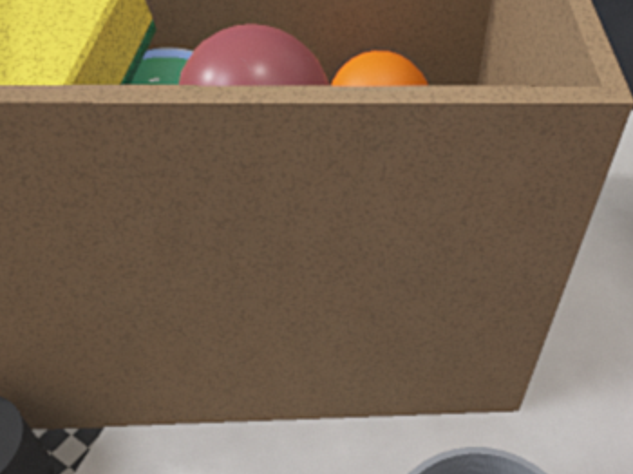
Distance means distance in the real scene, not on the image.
The distance of point (284, 359) from point (226, 9) is about 207 millimeters.
The actual distance between point (169, 165) and point (512, 379) is close to 215 millimeters.
Between point (284, 359) and point (550, 26), the one more in the foreground is point (550, 26).
Along the camera's viewing axis, point (301, 122) is 247 millimeters out.
In camera coordinates, point (474, 375) has a depth of 372 millimeters.
Point (169, 165) has a depth from the camera of 263 millimeters.
Point (226, 9) sits 433 millimeters from the camera.
